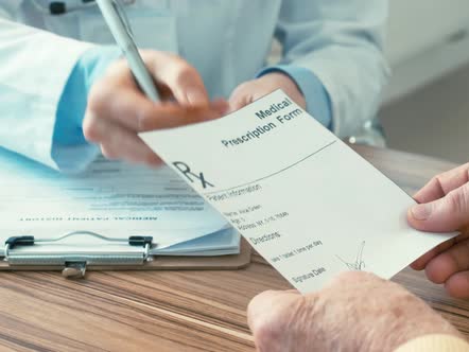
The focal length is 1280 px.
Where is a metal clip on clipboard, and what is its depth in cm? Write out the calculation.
Pixel: (77, 258)
Edge pixels: (4, 253), (150, 252)
Apparent span = √((150 - 4)² + (253 - 252)²) = 146 px
Real span ≈ 10.5 cm
Distance from the camera = focal length · real span / apparent span = 1280 · 10.5 / 146 = 92.1 cm
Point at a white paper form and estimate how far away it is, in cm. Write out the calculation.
Pixel: (296, 192)
Edge pixels: (148, 133), (415, 258)
Apparent span = √((415 - 148)² + (258 - 133)²) = 295 px
Real span ≈ 20.3 cm
Distance from the camera = focal length · real span / apparent span = 1280 · 20.3 / 295 = 88.1 cm
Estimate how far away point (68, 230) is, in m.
0.955
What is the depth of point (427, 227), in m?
0.901
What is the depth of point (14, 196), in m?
1.008
